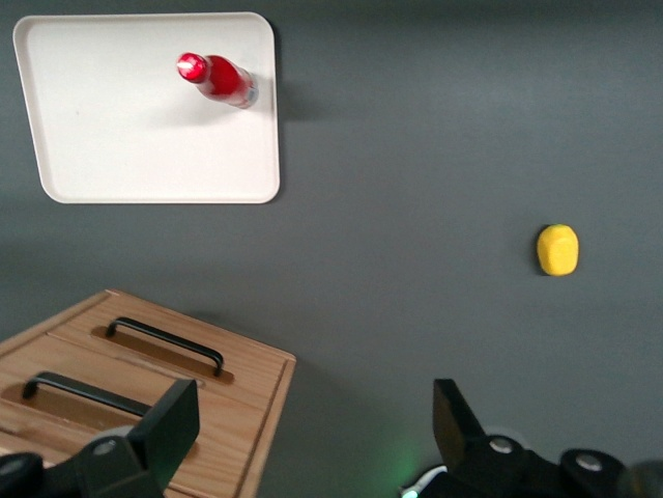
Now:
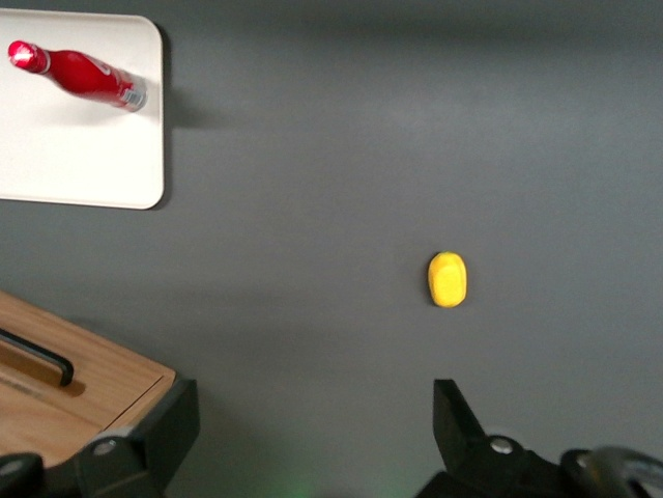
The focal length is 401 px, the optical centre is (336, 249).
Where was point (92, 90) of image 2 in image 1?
[231, 92]
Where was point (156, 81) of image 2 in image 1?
[269, 76]
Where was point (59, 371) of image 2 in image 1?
[213, 363]
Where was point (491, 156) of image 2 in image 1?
[598, 129]
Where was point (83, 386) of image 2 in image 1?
[231, 375]
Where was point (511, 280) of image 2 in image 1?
[614, 246]
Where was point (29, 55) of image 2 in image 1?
[195, 66]
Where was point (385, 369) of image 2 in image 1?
[494, 338]
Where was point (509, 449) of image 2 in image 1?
on the gripper
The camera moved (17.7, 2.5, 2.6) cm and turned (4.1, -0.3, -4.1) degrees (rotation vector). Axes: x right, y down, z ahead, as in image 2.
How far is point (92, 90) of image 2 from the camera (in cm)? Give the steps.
In image 1: (231, 92)
Lens distortion: small
With the camera's turn undone = (231, 92) rotated by (-4.1, 0.3, 4.1) degrees = (246, 118)
Shift in x = 246 - 92 = 154 px
Pixels from centre = 246 - 336 = -90 px
Depth = (focal length * move right - pixels from centre * move ahead) / shift = (401 * 17.7 - (-90) * 2.6) / 154 = (7097.7 - (-234)) / 154 = 7331.7 / 154 = 47.6 cm
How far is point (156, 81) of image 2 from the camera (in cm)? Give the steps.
In image 1: (269, 76)
Lens distortion: small
With the camera's turn undone = (269, 76) rotated by (-4.1, 0.3, 4.1) degrees = (284, 105)
Shift in x = 284 - 156 = 128 px
Pixels from centre = 284 - 336 = -52 px
Depth = (focal length * move right - pixels from centre * move ahead) / shift = (401 * 17.7 - (-52) * 2.6) / 128 = (7097.7 - (-135.2)) / 128 = 7232.9 / 128 = 56.5 cm
